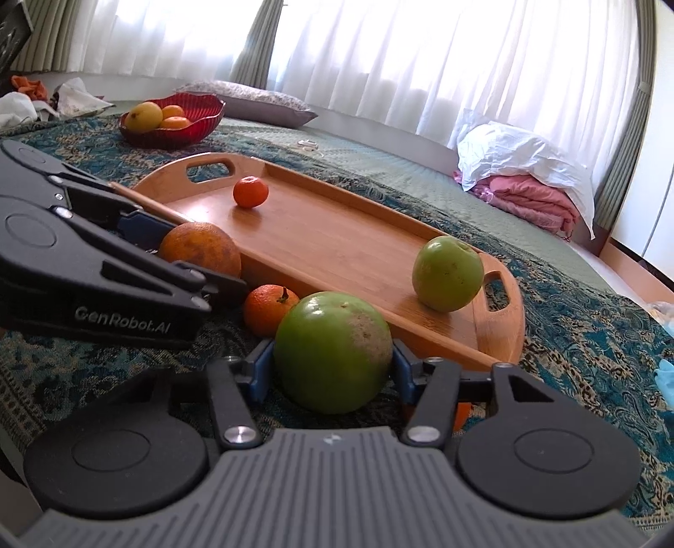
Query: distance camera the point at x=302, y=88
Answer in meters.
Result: Roughly 1.65 m from the viewpoint.
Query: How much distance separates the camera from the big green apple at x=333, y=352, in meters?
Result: 0.11 m.
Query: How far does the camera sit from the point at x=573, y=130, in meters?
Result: That's 1.24 m.
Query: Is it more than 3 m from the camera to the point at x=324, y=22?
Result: no
